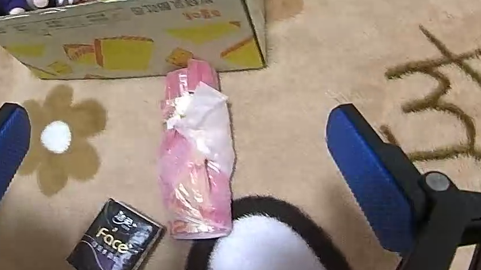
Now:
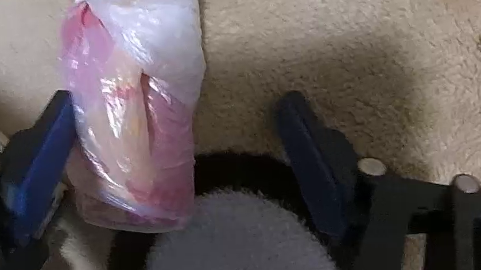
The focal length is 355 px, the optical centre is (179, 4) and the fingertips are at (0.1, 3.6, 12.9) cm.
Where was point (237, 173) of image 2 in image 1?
[254, 207]
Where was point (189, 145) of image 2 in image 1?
[229, 193]
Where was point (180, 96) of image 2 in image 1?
[223, 169]
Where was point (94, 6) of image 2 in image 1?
[180, 130]
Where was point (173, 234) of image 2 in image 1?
[223, 238]
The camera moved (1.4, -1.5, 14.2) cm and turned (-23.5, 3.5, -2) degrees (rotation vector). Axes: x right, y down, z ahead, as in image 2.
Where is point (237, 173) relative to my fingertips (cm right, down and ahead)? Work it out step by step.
Same point in image 1: (254, 207)
Lens distortion: too large to triangulate
Depth by eye ≈ 11.3 cm
Right of the camera ≈ 2.0 cm
Down from the camera ≈ 5.9 cm
Offset = (right, down, depth) - fingertips = (2.0, 5.9, 11.3) - (0.1, 3.6, 12.9) = (1.9, 2.3, -1.6) cm
Would the fingertips close on that exact spot? maybe
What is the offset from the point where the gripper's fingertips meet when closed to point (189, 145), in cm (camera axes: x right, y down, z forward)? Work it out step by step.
Same point in image 1: (229, 193)
Lens distortion: too large to triangulate
Depth by eye ≈ 11.3 cm
Right of the camera ≈ 0.4 cm
Down from the camera ≈ 4.8 cm
Offset = (right, down, depth) - fingertips = (0.4, 4.8, 11.3) - (0.1, 3.6, 12.9) = (0.3, 1.2, -1.6) cm
Would the fingertips close on that exact spot? yes
